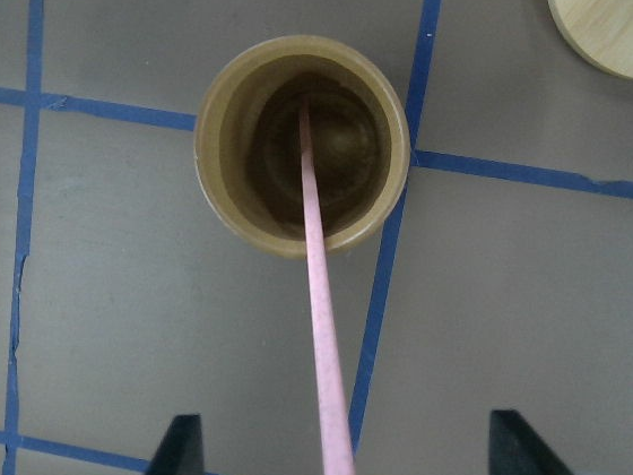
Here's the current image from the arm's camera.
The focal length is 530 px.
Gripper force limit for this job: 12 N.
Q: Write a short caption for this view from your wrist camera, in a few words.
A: Pink stick reaching into a tan cup
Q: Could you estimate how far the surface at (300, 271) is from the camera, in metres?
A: 0.339 m.
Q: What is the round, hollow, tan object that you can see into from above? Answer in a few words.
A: A cup
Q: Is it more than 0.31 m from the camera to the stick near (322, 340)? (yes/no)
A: No.
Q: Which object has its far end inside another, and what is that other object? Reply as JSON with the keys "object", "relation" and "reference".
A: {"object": "pink stick", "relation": "in", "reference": "tan cup"}
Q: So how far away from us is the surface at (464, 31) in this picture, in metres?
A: 0.308 m.
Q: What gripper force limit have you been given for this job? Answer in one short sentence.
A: The gripper force limit is 12 N.
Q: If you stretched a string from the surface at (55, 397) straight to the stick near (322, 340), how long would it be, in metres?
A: 0.286 m.
